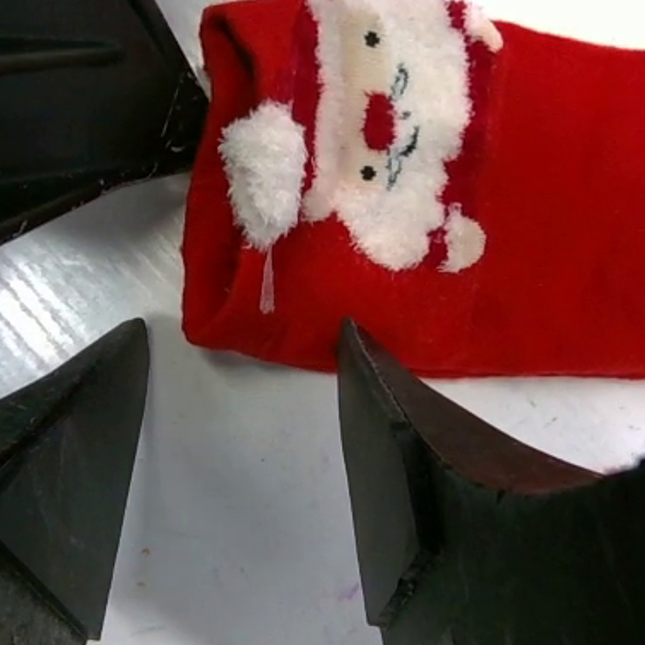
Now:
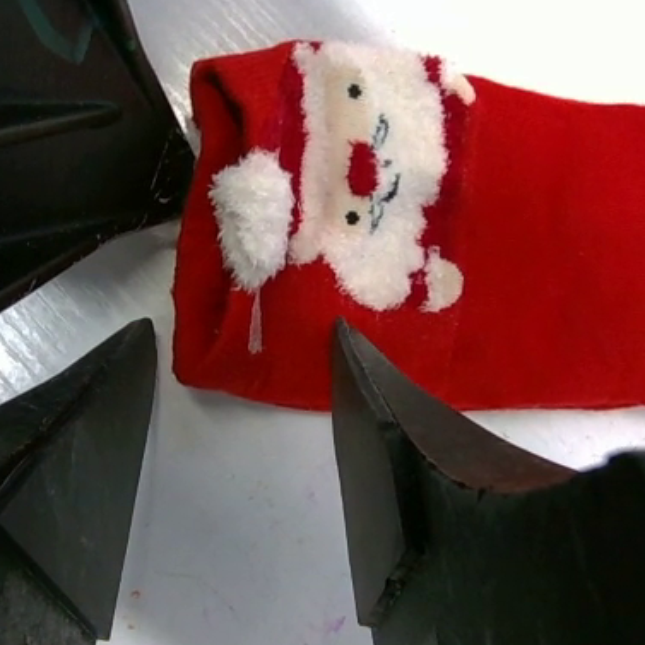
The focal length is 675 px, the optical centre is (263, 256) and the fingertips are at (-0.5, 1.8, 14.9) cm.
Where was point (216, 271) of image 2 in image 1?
[226, 228]
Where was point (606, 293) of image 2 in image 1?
[644, 254]
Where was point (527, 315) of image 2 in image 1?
[555, 277]
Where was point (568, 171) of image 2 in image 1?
[605, 123]
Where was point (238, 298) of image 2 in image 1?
[249, 256]
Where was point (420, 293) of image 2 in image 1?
[438, 252]
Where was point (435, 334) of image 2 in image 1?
[454, 295]
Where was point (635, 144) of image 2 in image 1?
out of view
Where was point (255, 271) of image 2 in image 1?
[267, 228]
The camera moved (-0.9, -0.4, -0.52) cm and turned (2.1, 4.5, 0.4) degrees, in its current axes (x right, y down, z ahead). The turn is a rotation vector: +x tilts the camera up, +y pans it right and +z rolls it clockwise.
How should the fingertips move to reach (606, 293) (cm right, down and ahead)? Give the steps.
Same point in image 1: (644, 254)
Lens distortion: small
Without the rotation = (644, 254) rotated by (-2.1, -4.5, -0.4) degrees = (577, 276)
Shift in x = 577 − 606 = -29 px
Pixels from centre = 577 − 263 = 314 px
Depth = (focal length × move right − pixels from centre × move ahead) / shift = (675 × (-0.9) − 314 × (-0.52)) / (-29) = (-607.5 − (-163.28)) / (-29) = -444.22 / (-29) = 15.3 cm
Right of the camera = (x − centre x) × depth / focal length = (606 − 263) × 15.3 / 675 = 7.8 cm
Down from the camera = (y − centre y) × depth / focal length = (293 − 256) × 15.3 / 675 = 0.8 cm
From the fingertips = (right, down, depth) − fingertips = (7.8, 0.8, 15.3) − (-0.5, 1.8, 14.9) = (8.3, -1.0, 0.4) cm
Between the fingers? no
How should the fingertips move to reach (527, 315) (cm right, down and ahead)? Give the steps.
Same point in image 1: (555, 277)
Lens distortion: small
Without the rotation = (555, 277) rotated by (-2.1, -4.5, -0.4) degrees = (495, 299)
Shift in x = 495 − 527 = -32 px
Pixels from centre = 495 − 263 = 232 px
Depth = (focal length × move right − pixels from centre × move ahead) / shift = (675 × (-0.9) − 232 × (-0.52)) / (-32) = (-607.5 − (-120.64)) / (-32) = -486.86 / (-32) = 15.2 cm
Right of the camera = (x − centre x) × depth / focal length = (527 − 263) × 15.2 / 675 = 5.9 cm
Down from the camera = (y − centre y) × depth / focal length = (315 − 256) × 15.2 / 675 = 1.3 cm
From the fingertips = (right, down, depth) − fingertips = (5.9, 1.3, 15.2) − (-0.5, 1.8, 14.9) = (6.4, -0.5, 0.3) cm
Between the fingers? no
